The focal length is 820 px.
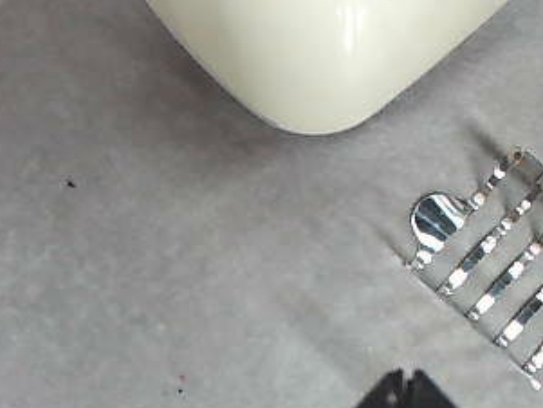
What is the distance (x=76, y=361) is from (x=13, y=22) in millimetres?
177

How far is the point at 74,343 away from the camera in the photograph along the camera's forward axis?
0.41 m

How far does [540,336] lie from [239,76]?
0.19 m

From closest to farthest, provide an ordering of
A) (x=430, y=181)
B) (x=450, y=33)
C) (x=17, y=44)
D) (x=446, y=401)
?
(x=446, y=401)
(x=450, y=33)
(x=430, y=181)
(x=17, y=44)

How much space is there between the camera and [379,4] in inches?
11.19

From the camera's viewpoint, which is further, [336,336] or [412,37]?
[336,336]

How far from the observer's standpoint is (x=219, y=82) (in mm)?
419

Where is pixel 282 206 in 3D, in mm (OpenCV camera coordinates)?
(5, 1, 416)

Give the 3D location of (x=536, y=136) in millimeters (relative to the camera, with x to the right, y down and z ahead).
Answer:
(137, -36, 413)

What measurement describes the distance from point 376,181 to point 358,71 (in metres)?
0.09

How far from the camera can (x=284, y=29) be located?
0.931 feet

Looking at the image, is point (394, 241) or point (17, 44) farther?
point (17, 44)

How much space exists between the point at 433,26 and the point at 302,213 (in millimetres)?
117

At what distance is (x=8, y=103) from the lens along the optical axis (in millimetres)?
440

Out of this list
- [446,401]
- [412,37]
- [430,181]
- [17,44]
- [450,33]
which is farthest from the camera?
[17,44]

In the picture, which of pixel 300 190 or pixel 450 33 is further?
pixel 300 190

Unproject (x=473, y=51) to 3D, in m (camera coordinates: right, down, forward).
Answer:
(0.106, -0.081, 0.426)

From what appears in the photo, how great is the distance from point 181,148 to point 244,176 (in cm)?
3.5

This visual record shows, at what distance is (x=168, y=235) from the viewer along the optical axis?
41.7 cm

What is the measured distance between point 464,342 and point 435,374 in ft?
0.07

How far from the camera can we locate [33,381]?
0.41 metres

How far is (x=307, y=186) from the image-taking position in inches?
16.41

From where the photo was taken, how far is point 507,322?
0.39 metres
